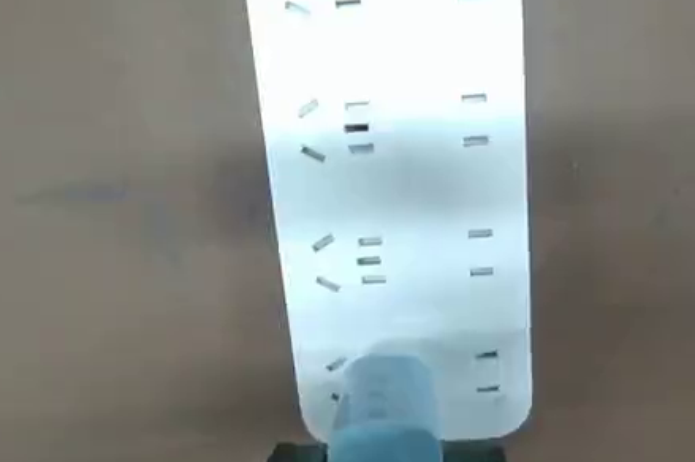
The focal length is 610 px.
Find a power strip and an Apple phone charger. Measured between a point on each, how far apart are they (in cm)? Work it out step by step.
Power strip: at (388, 135), depth ≈ 18.8 cm
Apple phone charger: at (382, 443), depth ≈ 12.9 cm
Offset across the image ≈ 7.9 cm
Depth offset = 18.8 − 12.9 = 5.9 cm
Total distance = √(offset across the image² + depth offset²) = √(7.9² + 5.9²) = 9.9 cm
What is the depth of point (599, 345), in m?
0.23
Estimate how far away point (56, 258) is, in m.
0.22
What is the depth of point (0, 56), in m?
0.20
